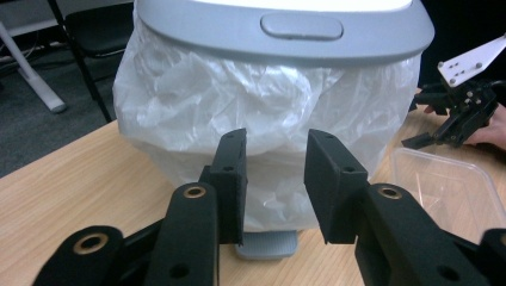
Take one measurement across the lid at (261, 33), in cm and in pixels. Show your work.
Actual size ~ 15.1 cm
Opposite edges: (159, 33), (433, 33)
Size in the image = 433 - 159 = 274 px
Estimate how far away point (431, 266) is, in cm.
4.9
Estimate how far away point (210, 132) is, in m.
0.136
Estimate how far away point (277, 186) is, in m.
0.190
